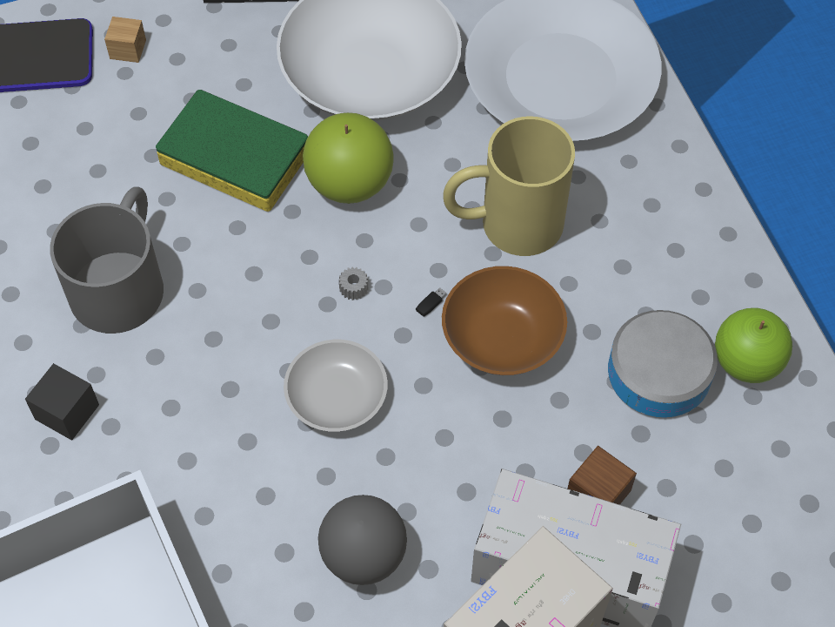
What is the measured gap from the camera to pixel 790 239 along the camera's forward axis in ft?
6.913

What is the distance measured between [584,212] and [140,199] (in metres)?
0.383

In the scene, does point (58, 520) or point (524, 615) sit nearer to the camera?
point (524, 615)

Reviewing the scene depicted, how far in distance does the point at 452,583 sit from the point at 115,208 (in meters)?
0.409

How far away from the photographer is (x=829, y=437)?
1200 millimetres

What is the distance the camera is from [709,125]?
86.89 inches

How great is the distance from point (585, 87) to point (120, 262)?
0.451 m

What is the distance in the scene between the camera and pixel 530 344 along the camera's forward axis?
1.238 m

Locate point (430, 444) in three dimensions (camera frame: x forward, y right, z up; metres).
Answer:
(1.196, 0.010, -0.105)

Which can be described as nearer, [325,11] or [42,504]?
[42,504]

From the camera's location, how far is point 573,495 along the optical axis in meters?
1.100

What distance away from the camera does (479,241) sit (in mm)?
1293

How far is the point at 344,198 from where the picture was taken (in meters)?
1.277

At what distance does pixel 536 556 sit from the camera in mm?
979

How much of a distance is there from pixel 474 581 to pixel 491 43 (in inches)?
20.45

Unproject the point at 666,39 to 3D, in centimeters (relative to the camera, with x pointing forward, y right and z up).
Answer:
(229.0, 38.2, 41.9)

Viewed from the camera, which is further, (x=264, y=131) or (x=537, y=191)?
(x=264, y=131)

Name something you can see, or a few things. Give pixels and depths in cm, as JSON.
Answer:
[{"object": "can", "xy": [662, 363], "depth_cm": 119.4}, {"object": "gear", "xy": [350, 279], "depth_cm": 126.6}]
